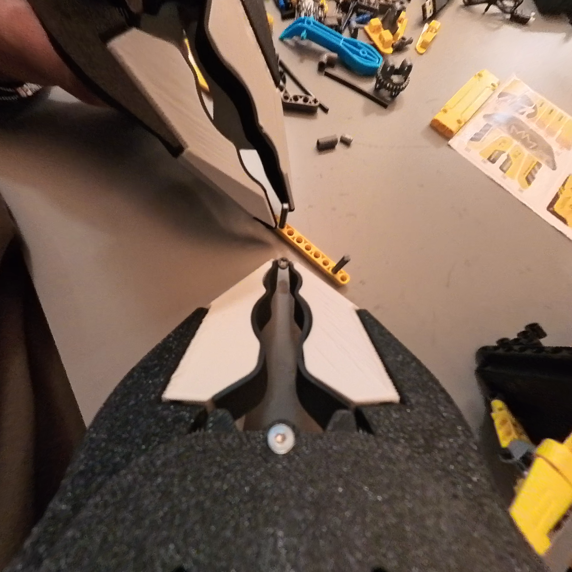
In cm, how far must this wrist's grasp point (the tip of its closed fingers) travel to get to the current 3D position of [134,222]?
10.9

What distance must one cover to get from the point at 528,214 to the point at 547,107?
0.13m

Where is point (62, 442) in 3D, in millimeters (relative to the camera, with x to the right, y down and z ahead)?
(-121, 85, 130)

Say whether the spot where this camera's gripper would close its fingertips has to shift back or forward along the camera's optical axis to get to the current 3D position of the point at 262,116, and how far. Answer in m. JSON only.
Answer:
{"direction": "back", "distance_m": 0.025}

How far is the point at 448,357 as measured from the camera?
164 mm

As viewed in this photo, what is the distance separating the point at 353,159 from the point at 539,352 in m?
0.18

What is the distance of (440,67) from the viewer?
9.30 inches

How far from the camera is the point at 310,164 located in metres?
0.19

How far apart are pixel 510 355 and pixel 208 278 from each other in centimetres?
19.3

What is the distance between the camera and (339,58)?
0.742ft

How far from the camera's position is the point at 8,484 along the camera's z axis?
108 millimetres

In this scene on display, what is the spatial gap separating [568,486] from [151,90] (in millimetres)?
214

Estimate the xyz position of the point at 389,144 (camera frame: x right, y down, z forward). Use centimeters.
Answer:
(8.9, -12.1, 20.6)

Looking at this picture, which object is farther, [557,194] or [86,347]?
[557,194]

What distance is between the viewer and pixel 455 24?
25.5cm

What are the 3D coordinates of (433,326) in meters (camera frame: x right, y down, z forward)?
(0.104, 0.028, 0.169)

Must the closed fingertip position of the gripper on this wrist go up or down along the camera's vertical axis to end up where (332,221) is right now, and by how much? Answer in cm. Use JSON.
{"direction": "up", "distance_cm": 3.4}

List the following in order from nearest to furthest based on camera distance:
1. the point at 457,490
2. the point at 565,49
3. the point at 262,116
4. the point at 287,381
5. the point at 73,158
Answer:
1. the point at 457,490
2. the point at 262,116
3. the point at 287,381
4. the point at 73,158
5. the point at 565,49

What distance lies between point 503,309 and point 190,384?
0.22 meters

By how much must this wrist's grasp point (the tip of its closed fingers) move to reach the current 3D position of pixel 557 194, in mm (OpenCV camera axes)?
(238, -65, 58)

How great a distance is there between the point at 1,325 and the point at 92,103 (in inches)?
5.17

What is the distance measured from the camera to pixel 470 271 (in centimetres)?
18.3

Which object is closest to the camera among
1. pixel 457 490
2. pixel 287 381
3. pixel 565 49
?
pixel 457 490

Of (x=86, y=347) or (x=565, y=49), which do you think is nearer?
(x=86, y=347)

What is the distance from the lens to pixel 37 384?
13.5cm

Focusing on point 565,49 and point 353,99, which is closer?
point 353,99

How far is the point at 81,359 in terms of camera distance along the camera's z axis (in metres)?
0.14
